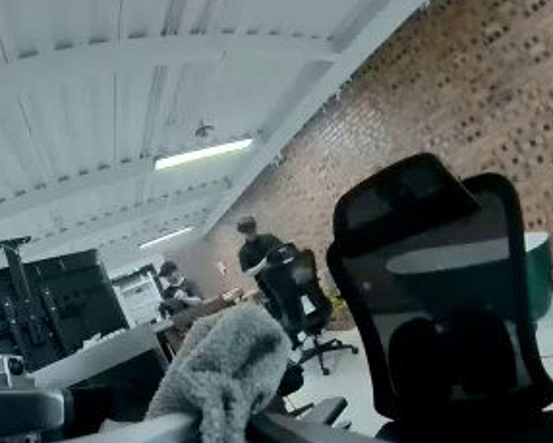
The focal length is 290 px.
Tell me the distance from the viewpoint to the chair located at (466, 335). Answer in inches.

24.5 in

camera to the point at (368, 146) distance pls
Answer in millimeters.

3030 mm

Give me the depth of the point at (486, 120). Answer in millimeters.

2080 mm

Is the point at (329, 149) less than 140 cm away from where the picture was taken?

no

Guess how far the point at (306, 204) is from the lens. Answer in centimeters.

402.1 cm

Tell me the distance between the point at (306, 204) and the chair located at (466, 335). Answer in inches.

135.2 in

